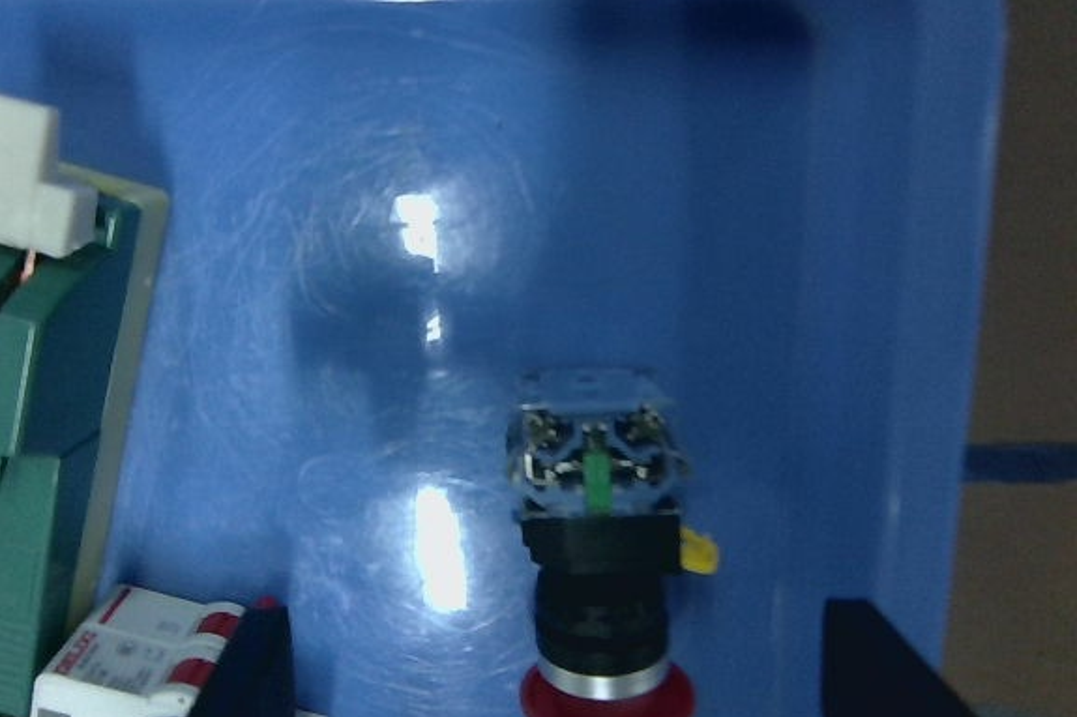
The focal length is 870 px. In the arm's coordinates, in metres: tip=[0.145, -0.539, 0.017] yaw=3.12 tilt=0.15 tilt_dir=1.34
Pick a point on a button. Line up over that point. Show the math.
Button: pixel (562, 701)
Where the gripper would land: (549, 620)
Offset right in the picture ≈ 0.002 m
Offset up in the picture ≈ -0.017 m
Picture right, in the arm's axes = (cos(yaw), sin(yaw)) = (cos(3.12), sin(3.12)) = (-1.000, 0.022)
Picture up, in the arm's axes = (-sin(yaw), cos(yaw)) = (-0.022, -1.000)
Move = offset right · picture right + offset up · picture up = 0.002 · (-1.000, 0.022) + (-0.017) · (-0.022, -1.000) = (-0.002, 0.017) m
Goal = tip + move = (0.145, -0.539) + (-0.002, 0.017) = (0.143, -0.522) m
Length of the move = √((-0.002)² + 0.017²) = 0.017 m
Already lined up (within 0.02 m)? 0.017 < 0.02, so yes
